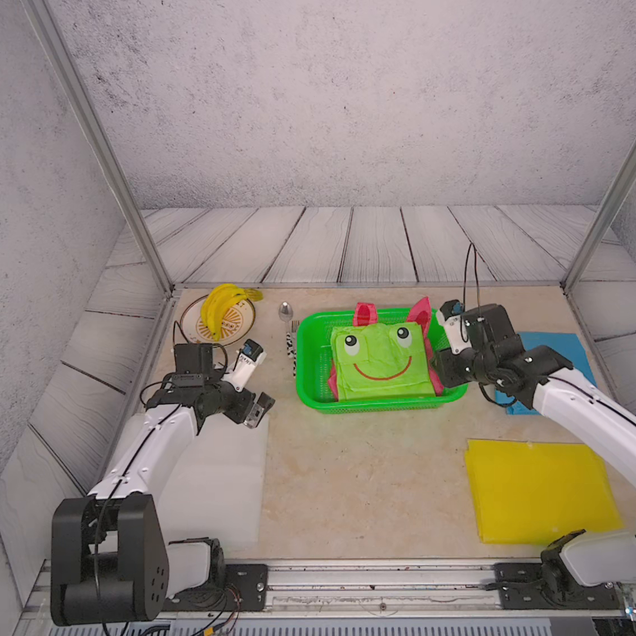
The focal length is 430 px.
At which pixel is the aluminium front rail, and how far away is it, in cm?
(444, 586), 75.7 cm
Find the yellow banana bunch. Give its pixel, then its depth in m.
(222, 297), 1.123 m
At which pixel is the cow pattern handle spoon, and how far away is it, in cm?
(286, 312), 115.9 cm
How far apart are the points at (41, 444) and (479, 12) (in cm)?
110.6
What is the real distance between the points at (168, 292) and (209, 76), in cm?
63.6
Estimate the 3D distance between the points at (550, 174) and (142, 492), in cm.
103.7
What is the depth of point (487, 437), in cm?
93.7
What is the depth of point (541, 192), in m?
1.048
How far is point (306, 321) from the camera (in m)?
1.032
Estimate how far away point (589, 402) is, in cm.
51.8
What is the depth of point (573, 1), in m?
0.757
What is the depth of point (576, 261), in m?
1.190
